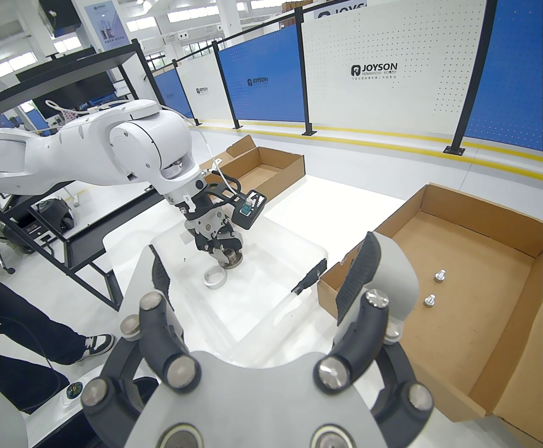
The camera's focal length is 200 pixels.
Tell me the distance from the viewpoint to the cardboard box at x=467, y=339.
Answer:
9.8 inches
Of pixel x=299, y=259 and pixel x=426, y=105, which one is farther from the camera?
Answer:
pixel x=426, y=105
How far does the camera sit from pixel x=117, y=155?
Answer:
11.3 inches
